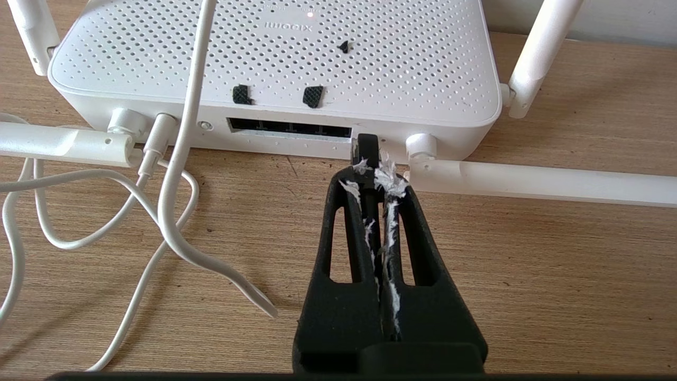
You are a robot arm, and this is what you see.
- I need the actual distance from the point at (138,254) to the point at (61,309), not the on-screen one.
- Roughly 0.034 metres
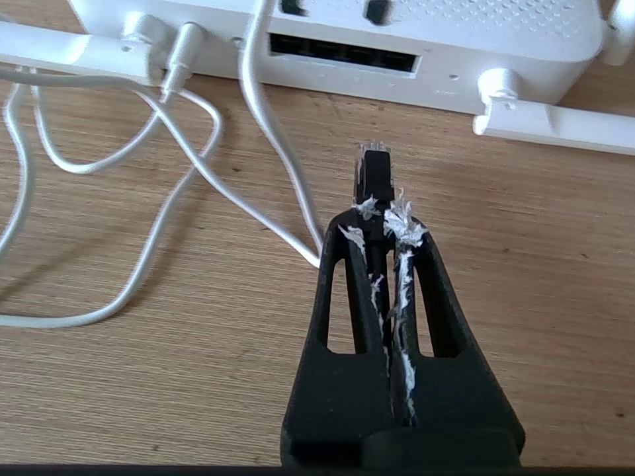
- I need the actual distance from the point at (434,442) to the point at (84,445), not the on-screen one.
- Roughly 0.109 metres
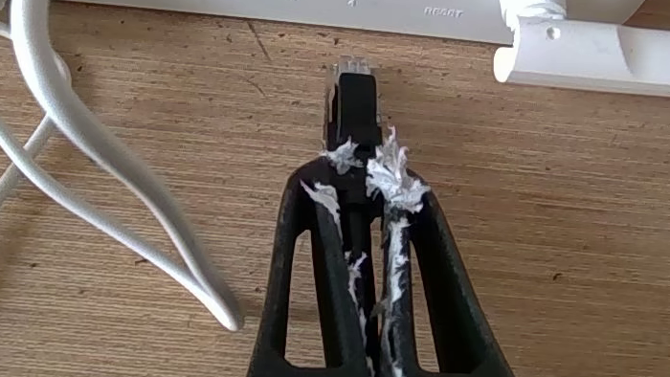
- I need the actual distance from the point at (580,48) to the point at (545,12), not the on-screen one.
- Roughly 0.011 metres
